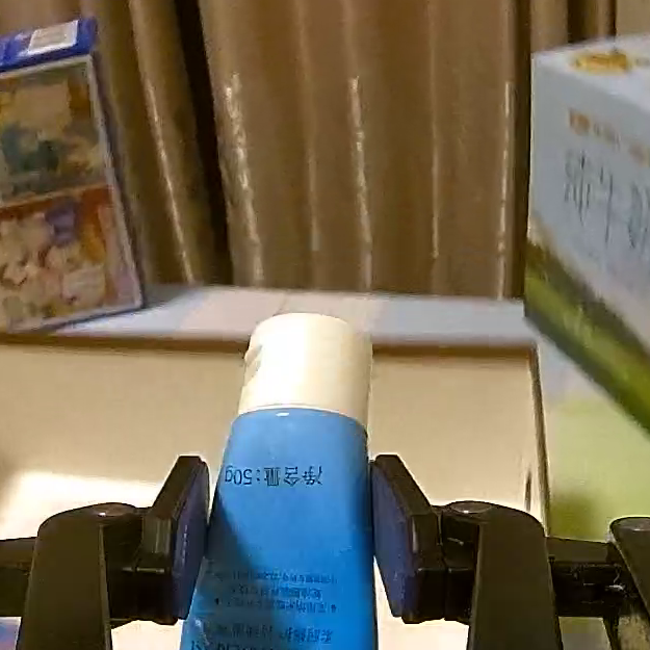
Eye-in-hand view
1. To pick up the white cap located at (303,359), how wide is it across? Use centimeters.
2.4 cm
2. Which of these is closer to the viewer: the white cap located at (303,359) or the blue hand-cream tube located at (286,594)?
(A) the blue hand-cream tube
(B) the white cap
A
